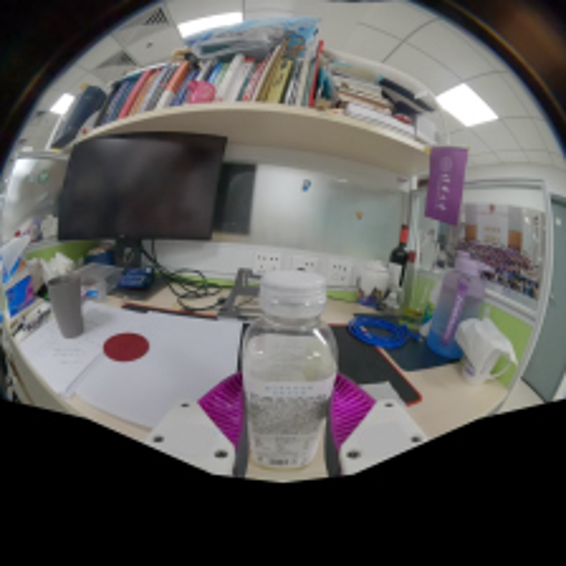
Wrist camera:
> What's the distance from my viewpoint to the red disc at <130, 347>? Answer in a sentence.
It's about 28.0 centimetres away.
> Depth estimate for the point at <319, 132>, please. Answer in a sentence.
I'd say 46.0 centimetres.
> Now find how far the red disc at <130, 347> is from the dark monitor at <140, 185>. Answer in a sentence.
The distance is about 45.1 centimetres.
> Please report the distance between the lens and the dark monitor at <140, 185>. Answer in a sentence.
The camera is 47.5 centimetres from the dark monitor at <140, 185>.
> How far do you reckon the point at <397, 367> is from the purple bottle at <458, 299>? Tell me briefly.
Straight line: 17.9 centimetres.
> Does the point at <397, 367> lie beyond 20 centimetres of the camera?
yep
> Depth estimate for the purple bottle at <458, 299>, please. Tell me briefly.
32.5 centimetres.
> Is the point at <155, 395> further back in the scene than the point at <418, 137>?
nope
